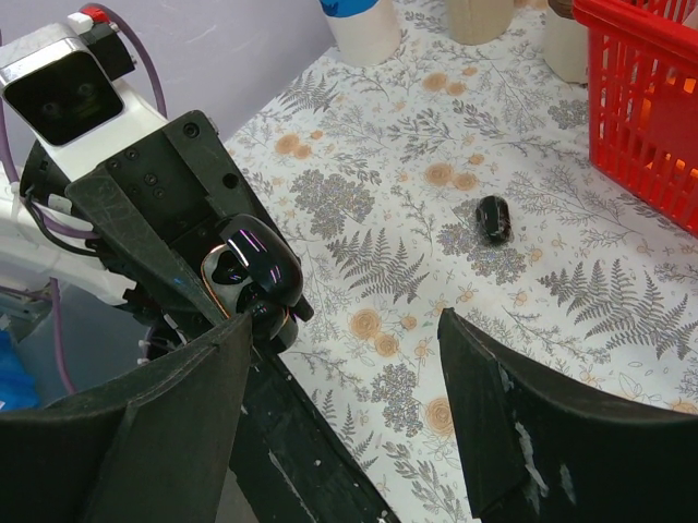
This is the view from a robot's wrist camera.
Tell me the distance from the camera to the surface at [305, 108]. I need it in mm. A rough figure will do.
763 millimeters
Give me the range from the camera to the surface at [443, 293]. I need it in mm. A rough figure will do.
534 millimeters
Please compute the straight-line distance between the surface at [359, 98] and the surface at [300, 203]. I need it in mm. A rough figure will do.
216 millimeters
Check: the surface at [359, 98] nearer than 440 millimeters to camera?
no
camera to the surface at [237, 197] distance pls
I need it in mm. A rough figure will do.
214 millimeters
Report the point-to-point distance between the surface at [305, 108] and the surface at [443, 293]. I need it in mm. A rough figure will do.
436 millimeters
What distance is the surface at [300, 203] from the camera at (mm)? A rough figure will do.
673 millimeters
